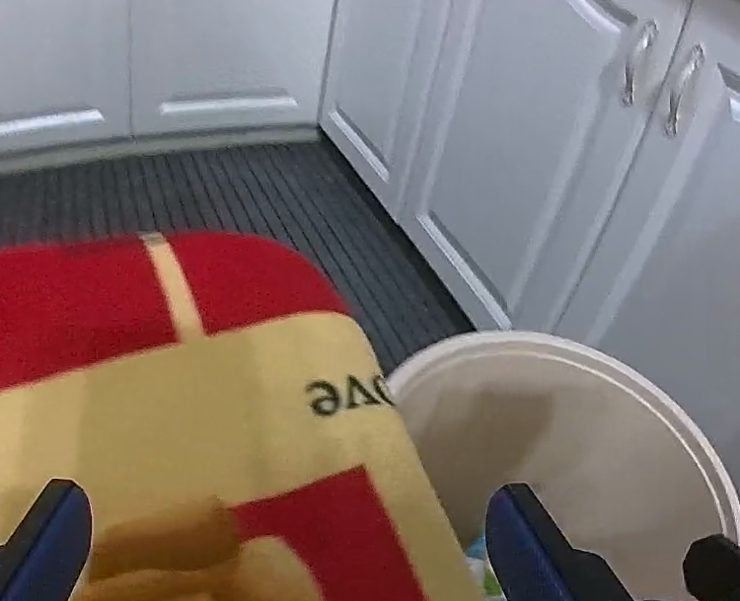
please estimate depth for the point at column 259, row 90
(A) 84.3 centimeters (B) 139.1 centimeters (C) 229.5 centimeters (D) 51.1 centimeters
(B)

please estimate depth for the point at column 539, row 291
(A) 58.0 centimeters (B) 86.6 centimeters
(B)

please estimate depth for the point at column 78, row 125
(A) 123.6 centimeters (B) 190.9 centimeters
(A)

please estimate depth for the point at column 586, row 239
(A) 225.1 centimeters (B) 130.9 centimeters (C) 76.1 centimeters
(C)

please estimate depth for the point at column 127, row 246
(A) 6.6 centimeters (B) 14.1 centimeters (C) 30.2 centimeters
(C)

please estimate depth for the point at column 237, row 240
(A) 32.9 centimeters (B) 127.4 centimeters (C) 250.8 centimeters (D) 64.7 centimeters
(A)

